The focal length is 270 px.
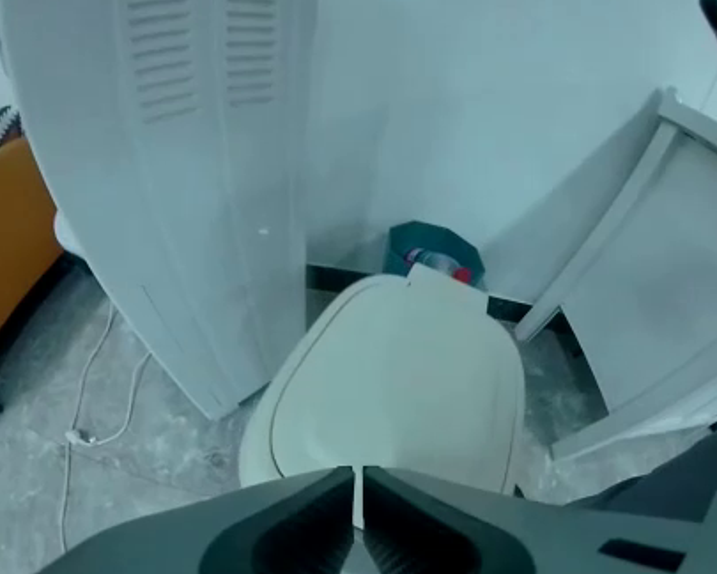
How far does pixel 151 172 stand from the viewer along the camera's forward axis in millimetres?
207

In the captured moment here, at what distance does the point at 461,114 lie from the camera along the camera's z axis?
0.500 m

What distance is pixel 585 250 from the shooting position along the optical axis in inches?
24.54

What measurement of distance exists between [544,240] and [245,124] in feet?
2.498

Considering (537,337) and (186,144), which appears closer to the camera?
(186,144)

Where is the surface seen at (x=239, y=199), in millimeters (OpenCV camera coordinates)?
(-137, -106, 298)

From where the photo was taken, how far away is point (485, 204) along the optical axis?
629mm

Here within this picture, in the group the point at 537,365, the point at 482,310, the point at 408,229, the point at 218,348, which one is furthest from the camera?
the point at 537,365

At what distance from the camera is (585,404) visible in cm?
67.5

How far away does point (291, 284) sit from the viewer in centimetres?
45.7

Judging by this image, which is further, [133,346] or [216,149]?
[133,346]

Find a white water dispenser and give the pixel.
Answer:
(169,110)

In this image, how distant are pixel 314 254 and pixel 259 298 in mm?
377

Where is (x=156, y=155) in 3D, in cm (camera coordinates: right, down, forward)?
(-18.0, -12.7, 20.3)

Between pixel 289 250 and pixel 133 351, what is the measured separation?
58.5 centimetres

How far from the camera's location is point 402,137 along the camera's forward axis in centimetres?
54.5

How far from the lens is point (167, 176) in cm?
22.1

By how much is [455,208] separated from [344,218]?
28.0 cm
